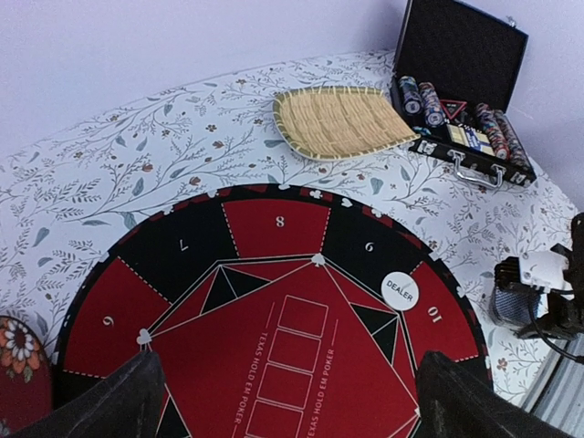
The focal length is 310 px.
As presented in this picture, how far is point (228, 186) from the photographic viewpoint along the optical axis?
1.264 feet

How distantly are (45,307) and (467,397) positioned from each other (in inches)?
14.89

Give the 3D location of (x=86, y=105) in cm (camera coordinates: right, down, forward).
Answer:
(-33.7, -18.2, 41.9)

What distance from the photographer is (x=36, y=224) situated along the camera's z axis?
0.314m

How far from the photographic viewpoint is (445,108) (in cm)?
55.3

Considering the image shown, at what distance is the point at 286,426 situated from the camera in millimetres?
238

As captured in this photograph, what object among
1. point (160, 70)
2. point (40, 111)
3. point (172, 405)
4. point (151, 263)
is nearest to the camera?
point (172, 405)

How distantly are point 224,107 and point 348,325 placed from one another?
379 mm

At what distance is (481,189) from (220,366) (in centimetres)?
47.4

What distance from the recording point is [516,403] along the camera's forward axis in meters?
0.259

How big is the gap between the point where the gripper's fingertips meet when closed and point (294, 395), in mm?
200

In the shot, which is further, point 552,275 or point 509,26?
point 509,26

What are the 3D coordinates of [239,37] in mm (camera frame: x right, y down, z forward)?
(-91, -324, 502)

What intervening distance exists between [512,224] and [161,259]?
1.704ft

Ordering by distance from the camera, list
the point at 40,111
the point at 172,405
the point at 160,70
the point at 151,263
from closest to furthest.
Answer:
the point at 172,405 → the point at 151,263 → the point at 40,111 → the point at 160,70

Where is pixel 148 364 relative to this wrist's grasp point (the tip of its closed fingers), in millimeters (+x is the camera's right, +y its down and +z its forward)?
(-45, -4, -10)

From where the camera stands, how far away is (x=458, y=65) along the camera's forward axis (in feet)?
1.774

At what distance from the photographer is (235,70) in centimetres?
55.4

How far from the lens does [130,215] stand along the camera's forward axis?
1.131 ft

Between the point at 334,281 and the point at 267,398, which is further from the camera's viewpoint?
the point at 334,281

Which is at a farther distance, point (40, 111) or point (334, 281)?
point (40, 111)

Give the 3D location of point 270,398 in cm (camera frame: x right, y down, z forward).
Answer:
(-1.8, 16.9, 25.2)

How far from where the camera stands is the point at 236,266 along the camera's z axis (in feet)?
1.070

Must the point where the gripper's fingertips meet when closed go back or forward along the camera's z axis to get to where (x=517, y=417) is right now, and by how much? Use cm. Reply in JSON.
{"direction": "back", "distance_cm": 4.5}

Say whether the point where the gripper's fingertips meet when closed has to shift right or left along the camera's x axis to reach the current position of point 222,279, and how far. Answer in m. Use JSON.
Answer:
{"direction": "left", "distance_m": 0.071}

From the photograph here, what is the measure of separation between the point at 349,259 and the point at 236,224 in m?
0.135

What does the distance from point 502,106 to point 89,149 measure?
0.825 metres
